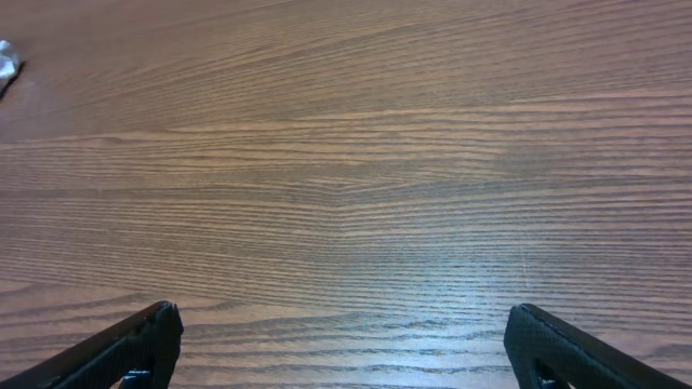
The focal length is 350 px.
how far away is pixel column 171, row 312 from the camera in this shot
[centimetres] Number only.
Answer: 9.1
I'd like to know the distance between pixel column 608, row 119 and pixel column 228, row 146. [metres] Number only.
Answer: 0.290
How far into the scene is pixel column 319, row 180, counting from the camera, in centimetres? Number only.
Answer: 26.3
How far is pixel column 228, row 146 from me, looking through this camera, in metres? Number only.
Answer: 0.313
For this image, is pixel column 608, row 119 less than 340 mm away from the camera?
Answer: Yes
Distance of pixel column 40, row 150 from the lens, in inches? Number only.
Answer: 15.4
